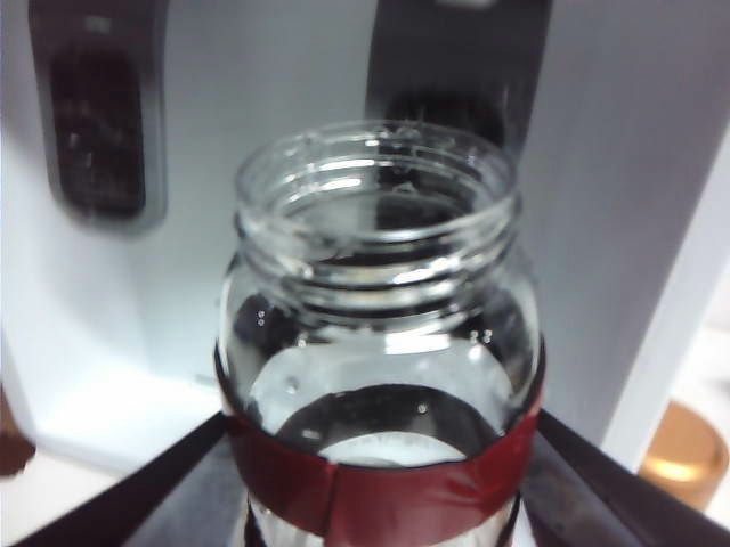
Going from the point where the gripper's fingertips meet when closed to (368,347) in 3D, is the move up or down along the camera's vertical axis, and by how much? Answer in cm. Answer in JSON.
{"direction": "up", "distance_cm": 2.5}

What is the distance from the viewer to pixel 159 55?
0.498 ft

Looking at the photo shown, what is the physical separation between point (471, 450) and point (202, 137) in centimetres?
14.1

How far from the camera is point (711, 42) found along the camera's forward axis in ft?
0.354

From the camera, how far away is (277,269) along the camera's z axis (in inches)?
3.36

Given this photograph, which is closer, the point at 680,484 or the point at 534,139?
the point at 534,139

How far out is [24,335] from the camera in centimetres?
22.7

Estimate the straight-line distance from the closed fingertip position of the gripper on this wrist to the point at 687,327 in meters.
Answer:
0.098

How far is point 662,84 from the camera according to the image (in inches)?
4.74

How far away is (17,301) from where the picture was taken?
0.220m

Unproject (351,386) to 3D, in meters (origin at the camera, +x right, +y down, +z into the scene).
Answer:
(-0.003, 0.018, 0.080)

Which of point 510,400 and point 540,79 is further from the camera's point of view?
point 540,79

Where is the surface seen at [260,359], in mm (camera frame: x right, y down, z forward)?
(-18, 14, 84)

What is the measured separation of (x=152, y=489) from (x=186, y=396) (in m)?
0.208

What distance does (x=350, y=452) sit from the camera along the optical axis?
7.6 cm

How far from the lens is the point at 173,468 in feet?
0.274

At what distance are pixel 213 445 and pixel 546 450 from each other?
57 millimetres

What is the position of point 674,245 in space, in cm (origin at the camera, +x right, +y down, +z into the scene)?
(7.4, -0.7, 12.8)

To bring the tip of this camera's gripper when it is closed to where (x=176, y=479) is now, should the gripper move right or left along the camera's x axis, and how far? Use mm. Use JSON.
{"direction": "left", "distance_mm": 22}

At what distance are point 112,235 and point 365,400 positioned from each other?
0.135 meters

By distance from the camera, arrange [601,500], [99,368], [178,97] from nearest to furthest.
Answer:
[601,500]
[178,97]
[99,368]

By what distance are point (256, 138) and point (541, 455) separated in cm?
13.1

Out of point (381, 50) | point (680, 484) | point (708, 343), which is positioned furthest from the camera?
point (708, 343)

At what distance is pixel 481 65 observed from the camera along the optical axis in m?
0.129

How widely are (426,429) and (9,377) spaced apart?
231 millimetres

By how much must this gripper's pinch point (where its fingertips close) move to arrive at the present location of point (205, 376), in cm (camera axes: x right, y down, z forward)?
(-7.7, 1.7, 17.5)
